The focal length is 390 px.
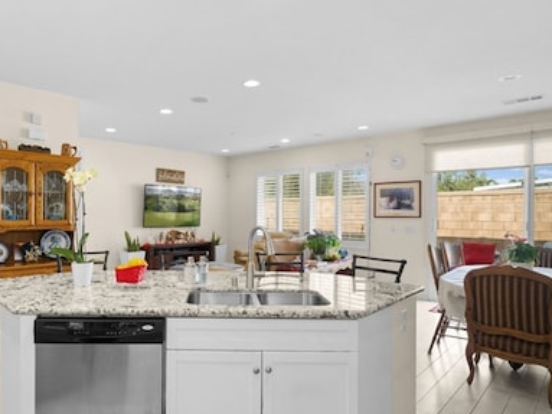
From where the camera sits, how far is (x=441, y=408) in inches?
113

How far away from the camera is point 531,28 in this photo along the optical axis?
308 centimetres

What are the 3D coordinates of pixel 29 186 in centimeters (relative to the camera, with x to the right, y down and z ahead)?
(-249, -20, 366)

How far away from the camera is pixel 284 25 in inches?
111

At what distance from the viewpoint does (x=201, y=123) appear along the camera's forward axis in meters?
5.71

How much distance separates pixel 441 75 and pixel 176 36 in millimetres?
2559

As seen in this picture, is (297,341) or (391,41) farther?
(391,41)

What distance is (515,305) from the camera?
3.06 metres

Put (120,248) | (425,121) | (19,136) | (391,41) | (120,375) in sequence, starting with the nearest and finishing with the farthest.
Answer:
(120,375) → (391,41) → (19,136) → (425,121) → (120,248)

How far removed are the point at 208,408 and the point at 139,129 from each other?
5.09 metres

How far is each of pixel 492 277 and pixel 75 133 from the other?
4.27m

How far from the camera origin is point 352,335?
74.1 inches

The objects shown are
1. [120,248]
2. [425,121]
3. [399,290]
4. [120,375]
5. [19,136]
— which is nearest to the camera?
[120,375]

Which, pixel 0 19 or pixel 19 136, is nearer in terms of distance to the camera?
pixel 0 19

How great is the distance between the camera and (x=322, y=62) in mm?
3574

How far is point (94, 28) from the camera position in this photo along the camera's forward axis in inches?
106

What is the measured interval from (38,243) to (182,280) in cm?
238

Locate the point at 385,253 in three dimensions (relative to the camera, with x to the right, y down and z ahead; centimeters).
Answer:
(176, 78, 690)

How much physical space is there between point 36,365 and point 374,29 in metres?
2.98

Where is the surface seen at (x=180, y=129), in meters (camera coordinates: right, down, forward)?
(-1.53, -1.22, 6.07)

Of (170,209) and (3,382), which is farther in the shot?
(170,209)

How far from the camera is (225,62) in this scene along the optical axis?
346 cm

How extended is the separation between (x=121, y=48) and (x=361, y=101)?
9.37ft
